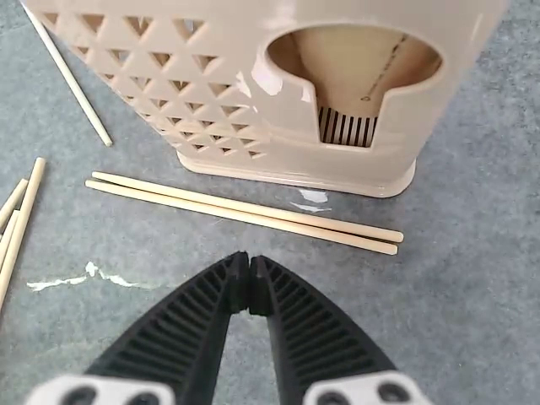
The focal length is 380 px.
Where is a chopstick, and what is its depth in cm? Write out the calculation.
Location: (191, 206)
Endpoints: (86, 182), (397, 250)
Span in the image = sqrt((397 - 86)^2 + (250 - 182)^2) = 318 px
True span: about 19.5 cm
Distance = focal length * true span / span in the image = 380 * 19.5 / 318 = 23.3 cm
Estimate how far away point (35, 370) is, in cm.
22.3
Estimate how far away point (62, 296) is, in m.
0.23
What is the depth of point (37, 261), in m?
0.24
